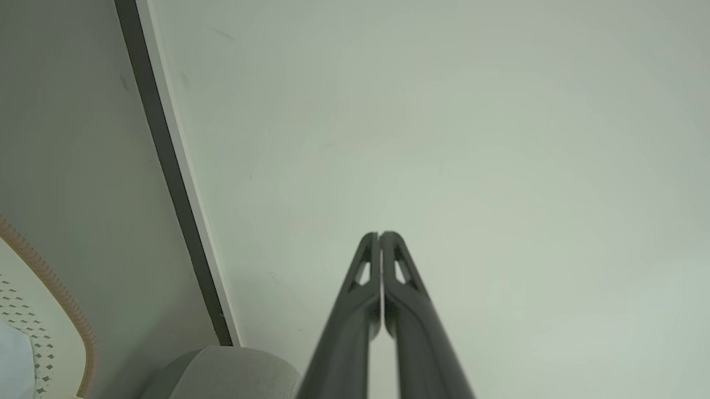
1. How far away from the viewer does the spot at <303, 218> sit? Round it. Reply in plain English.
About 76 cm from the camera.
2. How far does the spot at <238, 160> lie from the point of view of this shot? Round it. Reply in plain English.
I'd estimate 72 cm.
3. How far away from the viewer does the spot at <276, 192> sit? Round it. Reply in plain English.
About 74 cm.
